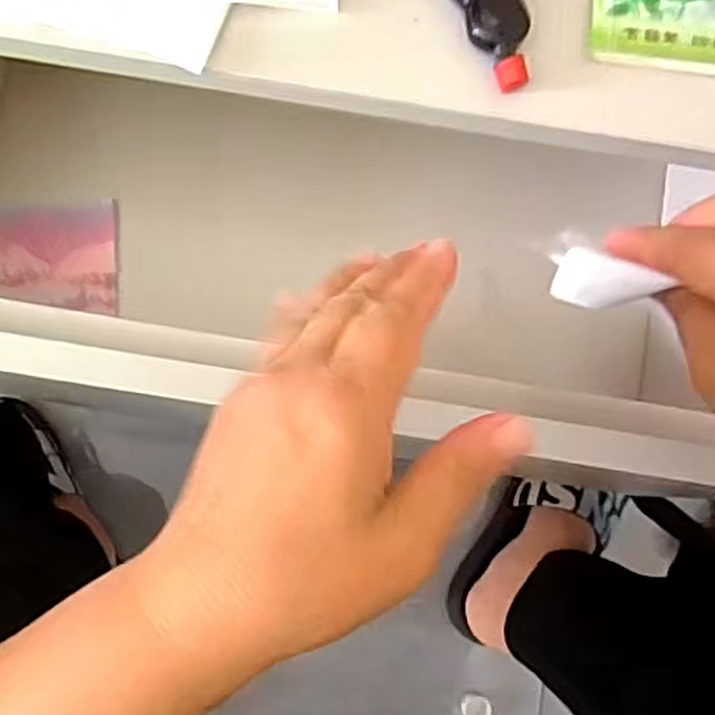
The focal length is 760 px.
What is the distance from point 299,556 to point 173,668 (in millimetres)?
46

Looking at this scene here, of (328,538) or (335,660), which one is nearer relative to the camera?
(328,538)

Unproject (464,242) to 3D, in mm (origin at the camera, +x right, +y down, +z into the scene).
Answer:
(71, -78, 577)

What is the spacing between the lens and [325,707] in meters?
0.685

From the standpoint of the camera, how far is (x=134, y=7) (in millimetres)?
341

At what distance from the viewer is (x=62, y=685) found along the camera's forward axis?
201 millimetres

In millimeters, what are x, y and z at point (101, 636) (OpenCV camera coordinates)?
(-74, 81, 205)

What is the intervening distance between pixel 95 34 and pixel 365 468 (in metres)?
0.244

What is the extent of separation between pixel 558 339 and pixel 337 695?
38.3 centimetres

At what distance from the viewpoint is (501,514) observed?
0.733 meters

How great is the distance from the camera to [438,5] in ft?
1.210

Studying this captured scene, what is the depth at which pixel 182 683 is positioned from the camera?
19.9 centimetres

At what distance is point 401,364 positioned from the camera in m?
0.227

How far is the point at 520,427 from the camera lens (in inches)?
9.59

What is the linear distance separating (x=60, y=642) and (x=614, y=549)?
0.712 meters

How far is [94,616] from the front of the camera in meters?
0.211

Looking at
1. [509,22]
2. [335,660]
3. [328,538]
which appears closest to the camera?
[328,538]

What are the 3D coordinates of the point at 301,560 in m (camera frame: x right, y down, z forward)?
(-0.017, 0.056, 0.202)

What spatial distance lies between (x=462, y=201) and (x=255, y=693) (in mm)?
464

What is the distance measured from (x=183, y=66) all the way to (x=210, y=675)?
26.0 centimetres

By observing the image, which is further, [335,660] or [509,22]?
[335,660]

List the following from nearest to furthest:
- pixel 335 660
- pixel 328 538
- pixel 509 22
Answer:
pixel 328 538 → pixel 509 22 → pixel 335 660

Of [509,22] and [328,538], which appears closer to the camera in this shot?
[328,538]
